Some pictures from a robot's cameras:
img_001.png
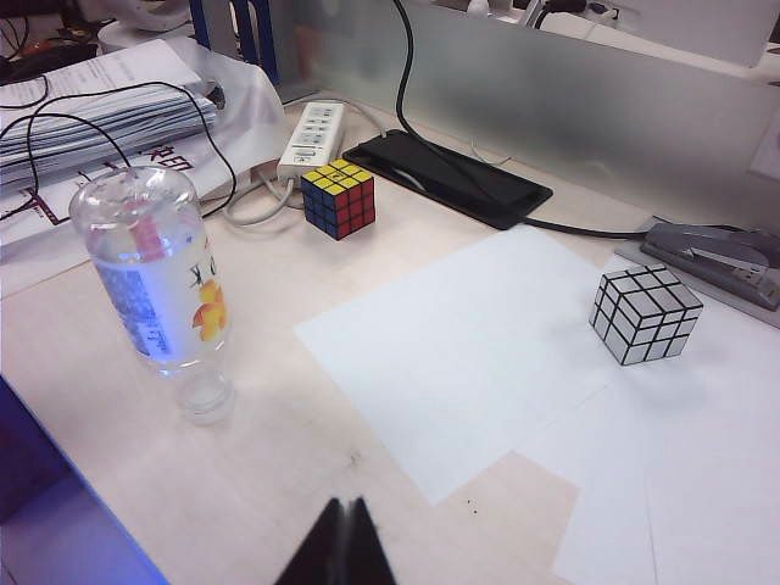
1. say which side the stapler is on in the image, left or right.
right
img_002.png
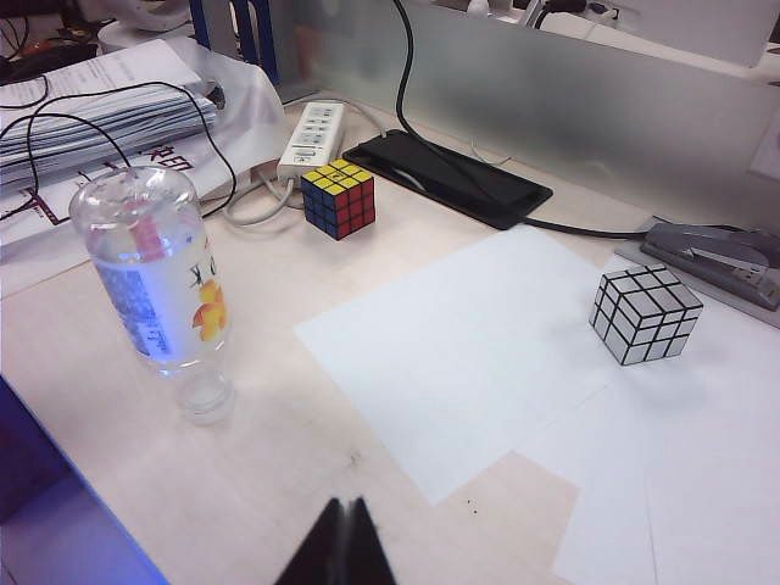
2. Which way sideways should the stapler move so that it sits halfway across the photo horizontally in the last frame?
left
